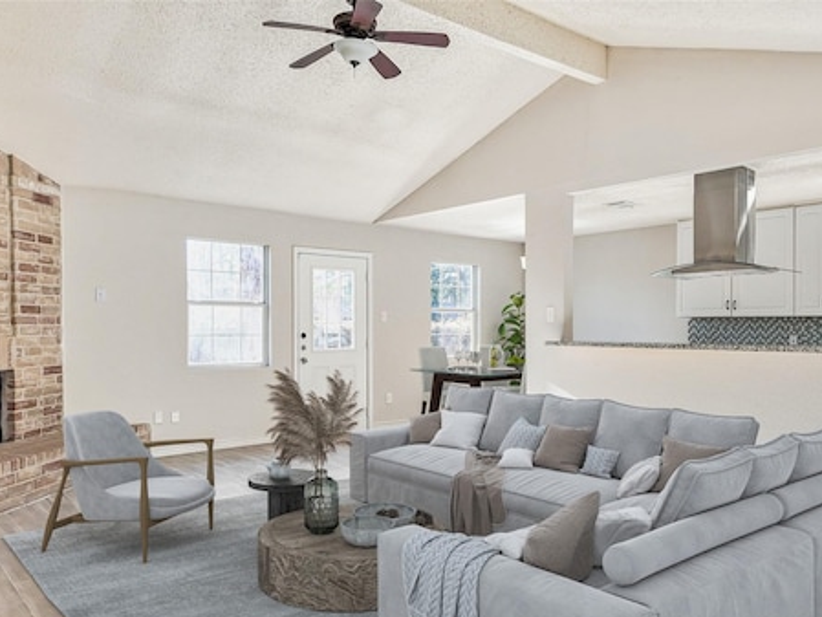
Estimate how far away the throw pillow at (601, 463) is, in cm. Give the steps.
Edge pixels: (584, 458), (616, 466)
Actual span: about 18.8 cm
Span in pixels = sqrt((616 - 584)^2 + (466 - 458)^2) = 33 px
Focal length: about 690 px
Distance = focal length * actual span / span in pixels = 690 * 18.8 / 33 = 393.1 cm
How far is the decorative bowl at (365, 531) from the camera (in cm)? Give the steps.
Edge pixels: (338, 528), (391, 528)
Actual span: about 24.2 cm
Span in pixels = 391 - 338 = 53 px
Distance = focal length * actual span / span in pixels = 690 * 24.2 / 53 = 315.1 cm
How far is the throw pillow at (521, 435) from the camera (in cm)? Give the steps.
Edge pixels: (497, 451), (545, 426)
Actual span: about 33.6 cm
Span in pixels = sqrt((545 - 497)^2 + (451 - 426)^2) = 54 px
Distance = focal length * actual span / span in pixels = 690 * 33.6 / 54 = 429.3 cm
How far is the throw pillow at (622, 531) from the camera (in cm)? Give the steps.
Edge pixels: (594, 557), (651, 516)
Actual span: about 23.1 cm
Span in pixels = sqrt((651 - 594)^2 + (557 - 516)^2) = 70 px
Distance = focal length * actual span / span in pixels = 690 * 23.1 / 70 = 227.7 cm
